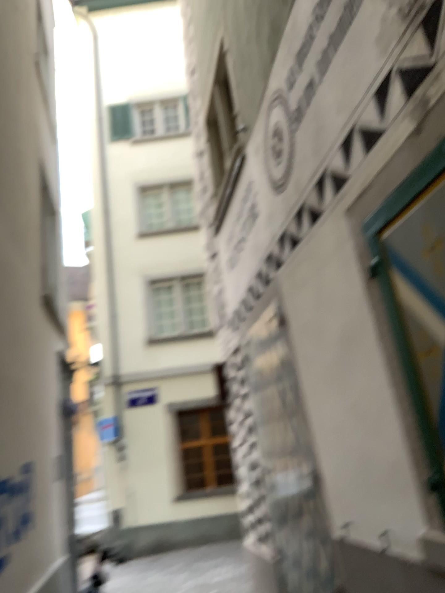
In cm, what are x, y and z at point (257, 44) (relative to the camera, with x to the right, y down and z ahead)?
(27, -200, 401)

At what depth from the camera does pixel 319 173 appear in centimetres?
299

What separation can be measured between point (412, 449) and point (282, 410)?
71.3 inches

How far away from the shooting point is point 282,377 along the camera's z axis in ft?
13.1

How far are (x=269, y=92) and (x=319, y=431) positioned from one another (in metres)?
2.46

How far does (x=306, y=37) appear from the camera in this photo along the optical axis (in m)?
2.98

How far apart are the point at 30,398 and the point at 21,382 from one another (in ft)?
0.99

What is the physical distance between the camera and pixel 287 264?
376 centimetres

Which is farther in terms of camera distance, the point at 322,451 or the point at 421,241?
the point at 322,451

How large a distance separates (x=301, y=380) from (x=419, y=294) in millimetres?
1621

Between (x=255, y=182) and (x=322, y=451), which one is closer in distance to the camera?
(x=322, y=451)

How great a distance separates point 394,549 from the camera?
2.54m

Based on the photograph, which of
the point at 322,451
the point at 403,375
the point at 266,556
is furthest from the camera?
the point at 266,556

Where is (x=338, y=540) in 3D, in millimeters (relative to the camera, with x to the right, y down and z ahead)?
(735, 1565, 3211)

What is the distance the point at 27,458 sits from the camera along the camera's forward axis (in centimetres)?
424

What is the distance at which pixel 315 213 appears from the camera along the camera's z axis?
10.5 feet

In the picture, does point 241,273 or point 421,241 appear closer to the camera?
point 421,241

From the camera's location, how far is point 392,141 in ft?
7.36

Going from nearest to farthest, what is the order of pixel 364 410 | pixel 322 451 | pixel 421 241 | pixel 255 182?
pixel 421 241 < pixel 364 410 < pixel 322 451 < pixel 255 182

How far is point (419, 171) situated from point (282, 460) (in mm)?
2828

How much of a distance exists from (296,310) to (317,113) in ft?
4.44

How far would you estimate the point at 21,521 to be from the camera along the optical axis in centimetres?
381

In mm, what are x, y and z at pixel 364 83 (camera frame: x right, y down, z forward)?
(672, -1012, 2404)
